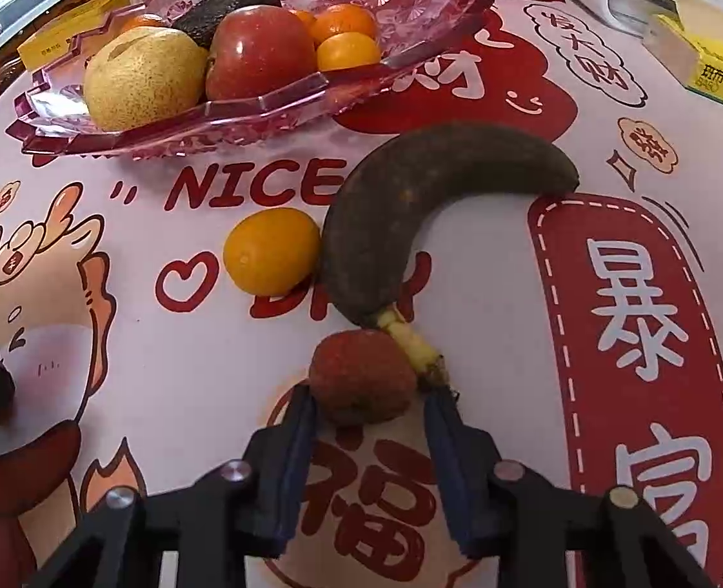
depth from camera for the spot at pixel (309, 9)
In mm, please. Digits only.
246

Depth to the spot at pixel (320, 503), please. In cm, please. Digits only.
11.3

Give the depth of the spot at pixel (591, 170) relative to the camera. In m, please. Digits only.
0.184

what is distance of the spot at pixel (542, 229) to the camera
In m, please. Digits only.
0.163

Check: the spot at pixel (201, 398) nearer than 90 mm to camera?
No.

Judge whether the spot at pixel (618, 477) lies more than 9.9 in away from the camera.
No.

